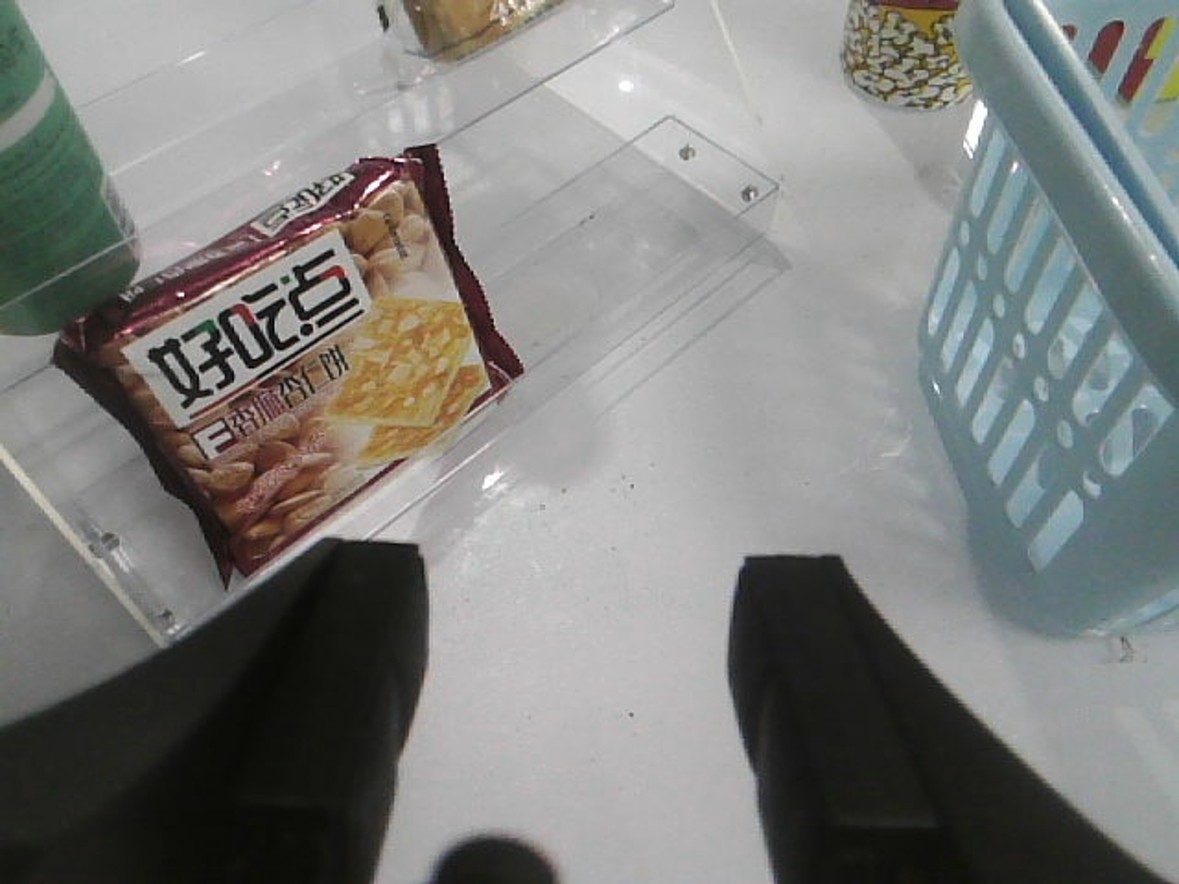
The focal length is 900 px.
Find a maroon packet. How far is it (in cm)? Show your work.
Pixel: (304, 378)
Edges: (150, 461), (453, 240)
Size in the image = sqrt((453 - 150)^2 + (461 - 240)^2) = 375 px
True size ≈ 13.6 cm
Depth = focal length * true size / size in the image = 900 * 13.6 / 375 = 32.6 cm
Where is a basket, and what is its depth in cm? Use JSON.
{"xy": [1060, 369], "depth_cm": 30.5}
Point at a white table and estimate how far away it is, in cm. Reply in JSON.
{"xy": [645, 555], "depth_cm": 38.0}
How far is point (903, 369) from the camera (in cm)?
43.8
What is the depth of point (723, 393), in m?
0.429
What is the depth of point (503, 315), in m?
0.454
